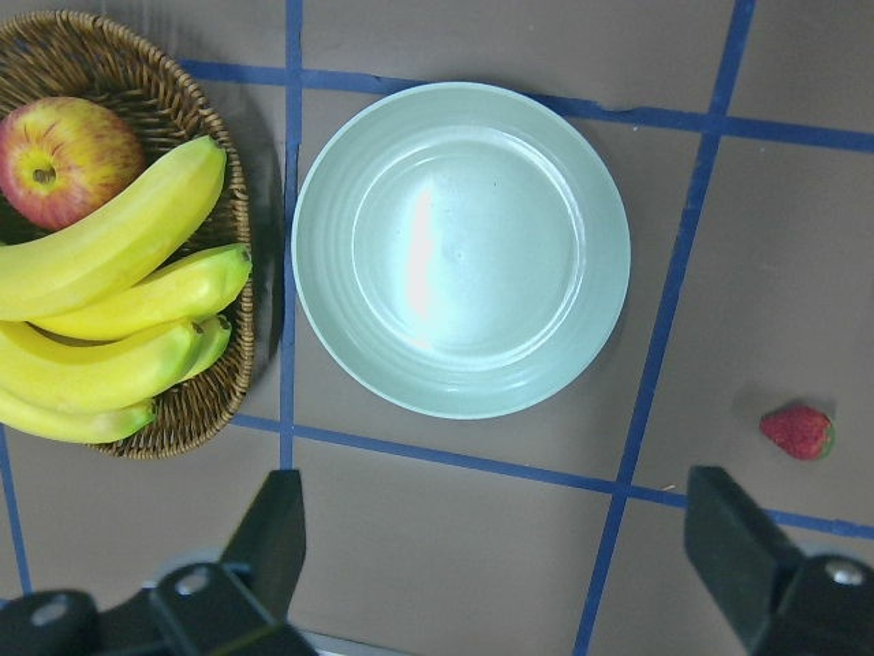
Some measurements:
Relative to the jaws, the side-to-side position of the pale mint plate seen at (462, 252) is 8 mm to the left.
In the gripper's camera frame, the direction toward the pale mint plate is up.
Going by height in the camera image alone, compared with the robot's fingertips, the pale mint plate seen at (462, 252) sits higher.
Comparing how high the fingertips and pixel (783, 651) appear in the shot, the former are higher.
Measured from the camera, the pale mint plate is 383 mm away.
